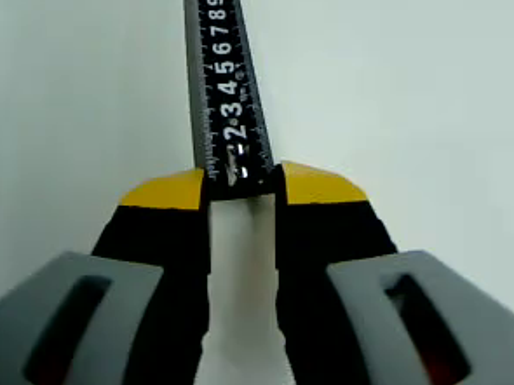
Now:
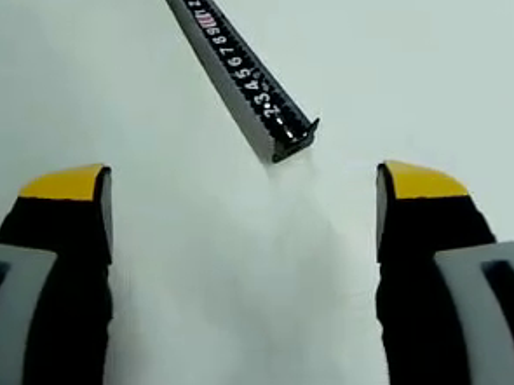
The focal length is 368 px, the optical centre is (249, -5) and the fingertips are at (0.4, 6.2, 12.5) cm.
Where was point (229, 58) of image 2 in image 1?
[216, 42]
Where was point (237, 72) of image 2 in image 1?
[218, 64]
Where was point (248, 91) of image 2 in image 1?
[218, 93]
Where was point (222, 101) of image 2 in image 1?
[187, 87]
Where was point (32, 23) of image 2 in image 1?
out of view
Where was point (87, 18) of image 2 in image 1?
out of view
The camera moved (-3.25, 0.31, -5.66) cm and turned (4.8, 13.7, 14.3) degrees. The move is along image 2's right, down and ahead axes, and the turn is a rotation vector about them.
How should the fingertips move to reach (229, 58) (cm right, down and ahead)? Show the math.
Match in image 1: (216, 42)
Lens distortion: small
Without the rotation = (216, 42) rotated by (-4.8, -13.7, -14.3) degrees = (141, 95)
Parallax in x = 141 - 229 = -88 px
Pixels from centre = 141 - 249 = -108 px
Depth = (focal length * move right - pixels from centre * move ahead) / parallax = (368 * (-3.25) - (-108) * (-5.66)) / (-88) = (-1196 - 611.28) / (-88) = -1807.28 / (-88) = 20.5 cm
Right of the camera = (x - centre x) * depth / focal length = (229 - 249) * 20.5 / 368 = -1.1 cm
Down from the camera = (y - centre y) * depth / focal length = (58 - (-5)) * 20.5 / 368 = 3.5 cm
From the fingertips = (right, down, depth) - fingertips = (-1.1, 3.5, 20.5) - (0.4, 6.2, 12.5) = (-1.5, -2.7, 8.0) cm
Between the fingers? no
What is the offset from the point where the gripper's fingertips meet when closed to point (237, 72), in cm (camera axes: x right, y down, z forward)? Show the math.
Match in image 1: (218, 64)
Lens distortion: small
Without the rotation = (218, 64) rotated by (-4.8, -13.7, -14.3) degrees = (149, 118)
Parallax in x = 149 - 237 = -88 px
Pixels from centre = 149 - 249 = -100 px
Depth = (focal length * move right - pixels from centre * move ahead) / parallax = (368 * (-3.25) - (-100) * (-5.66)) / (-88) = (-1196 - 566) / (-88) = -1762 / (-88) = 20.0 cm
Right of the camera = (x - centre x) * depth / focal length = (237 - 249) * 20.0 / 368 = -0.7 cm
Down from the camera = (y - centre y) * depth / focal length = (72 - (-5)) * 20.0 / 368 = 4.2 cm
From the fingertips = (right, down, depth) - fingertips = (-0.7, 4.2, 20.0) - (0.4, 6.2, 12.5) = (-1.1, -2.0, 7.5) cm
Between the fingers? no
